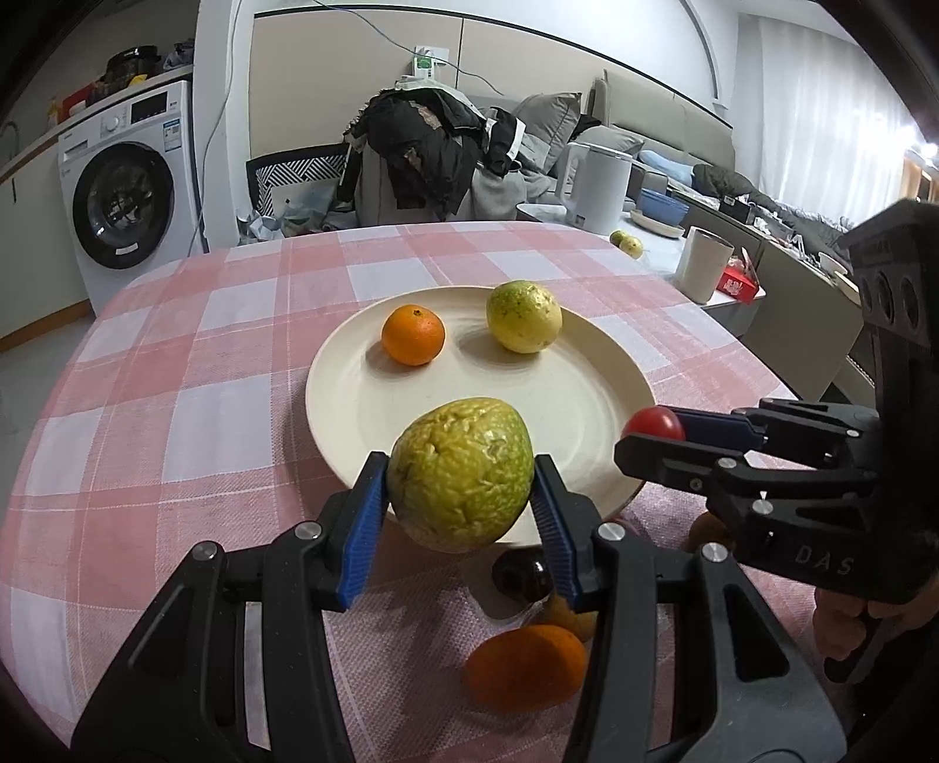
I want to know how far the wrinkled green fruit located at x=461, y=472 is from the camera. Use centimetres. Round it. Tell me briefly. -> 10 cm.
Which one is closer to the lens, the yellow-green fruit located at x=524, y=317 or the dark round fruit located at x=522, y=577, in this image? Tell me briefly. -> Going with the dark round fruit.
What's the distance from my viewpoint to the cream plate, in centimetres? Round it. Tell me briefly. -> Depth: 27 cm.
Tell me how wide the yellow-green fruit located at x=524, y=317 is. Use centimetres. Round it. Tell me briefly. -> Probably around 6 cm.
